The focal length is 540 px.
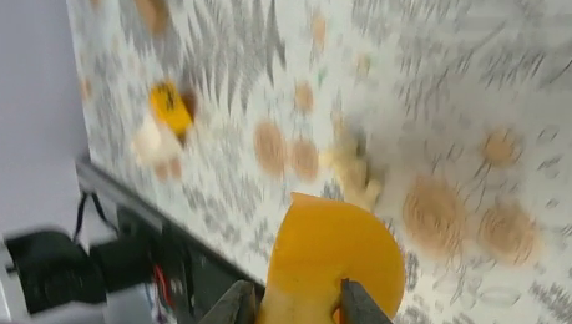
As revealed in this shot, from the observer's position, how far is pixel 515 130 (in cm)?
22.3

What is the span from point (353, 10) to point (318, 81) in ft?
0.161

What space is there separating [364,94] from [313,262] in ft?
0.480

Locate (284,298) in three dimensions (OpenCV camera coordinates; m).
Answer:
(0.000, 0.034, 0.132)

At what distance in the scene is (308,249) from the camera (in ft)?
0.564

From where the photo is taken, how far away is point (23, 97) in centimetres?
80.0

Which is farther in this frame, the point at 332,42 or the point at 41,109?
the point at 41,109

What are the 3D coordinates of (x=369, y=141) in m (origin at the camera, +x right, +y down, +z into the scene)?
(0.046, -0.011, 0.298)

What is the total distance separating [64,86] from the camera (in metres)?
0.830

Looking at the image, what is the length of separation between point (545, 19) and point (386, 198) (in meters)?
0.122

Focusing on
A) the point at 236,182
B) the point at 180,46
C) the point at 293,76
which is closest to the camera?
the point at 293,76

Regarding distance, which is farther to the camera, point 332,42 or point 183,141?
point 183,141

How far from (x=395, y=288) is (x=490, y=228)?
3.10 inches

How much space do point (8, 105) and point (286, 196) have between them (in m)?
0.584

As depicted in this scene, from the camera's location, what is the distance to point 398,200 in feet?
0.940

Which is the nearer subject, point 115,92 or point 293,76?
point 293,76

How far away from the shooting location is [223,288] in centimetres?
48.4

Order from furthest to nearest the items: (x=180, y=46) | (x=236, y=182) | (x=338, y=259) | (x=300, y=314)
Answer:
(x=180, y=46)
(x=236, y=182)
(x=338, y=259)
(x=300, y=314)

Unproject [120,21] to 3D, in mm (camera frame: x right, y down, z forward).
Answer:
(-170, -143, 577)

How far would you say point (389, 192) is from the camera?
290 millimetres

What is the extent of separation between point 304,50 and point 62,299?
0.373 meters

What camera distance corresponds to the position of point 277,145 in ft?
1.230

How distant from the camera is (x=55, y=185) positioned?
0.854 meters
